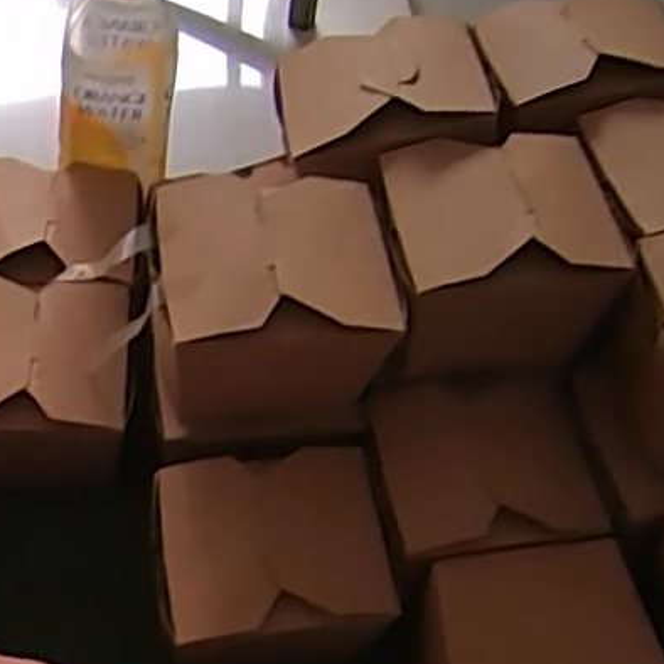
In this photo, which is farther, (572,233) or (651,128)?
(651,128)

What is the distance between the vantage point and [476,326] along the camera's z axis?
48.2cm

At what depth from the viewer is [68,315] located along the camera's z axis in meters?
0.496

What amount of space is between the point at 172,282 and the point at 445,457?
0.493 feet

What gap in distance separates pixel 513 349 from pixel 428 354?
1.65 inches

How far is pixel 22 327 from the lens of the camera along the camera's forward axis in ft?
1.623

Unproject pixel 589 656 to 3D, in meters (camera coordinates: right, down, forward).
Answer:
(0.108, 0.136, 0.453)

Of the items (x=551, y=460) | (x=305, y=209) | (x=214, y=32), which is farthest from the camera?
(x=214, y=32)

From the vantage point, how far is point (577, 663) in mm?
451

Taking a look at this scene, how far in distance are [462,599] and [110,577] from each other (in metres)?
0.187

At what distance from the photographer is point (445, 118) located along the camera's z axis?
0.487 meters

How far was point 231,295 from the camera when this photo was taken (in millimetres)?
426

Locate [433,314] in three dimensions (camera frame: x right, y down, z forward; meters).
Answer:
(0.045, -0.008, 0.465)

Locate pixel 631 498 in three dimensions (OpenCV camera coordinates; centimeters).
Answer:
(13.9, 7.7, 50.2)

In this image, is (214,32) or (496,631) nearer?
(496,631)

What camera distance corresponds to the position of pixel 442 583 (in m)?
0.468

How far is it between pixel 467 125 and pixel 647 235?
0.094 metres

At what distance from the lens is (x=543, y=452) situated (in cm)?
50.1

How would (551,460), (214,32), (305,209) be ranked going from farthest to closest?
(214,32), (551,460), (305,209)

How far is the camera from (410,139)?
49.1 cm

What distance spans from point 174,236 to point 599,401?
8.71 inches

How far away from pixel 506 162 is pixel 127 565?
27.6 centimetres

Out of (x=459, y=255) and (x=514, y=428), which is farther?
(x=514, y=428)
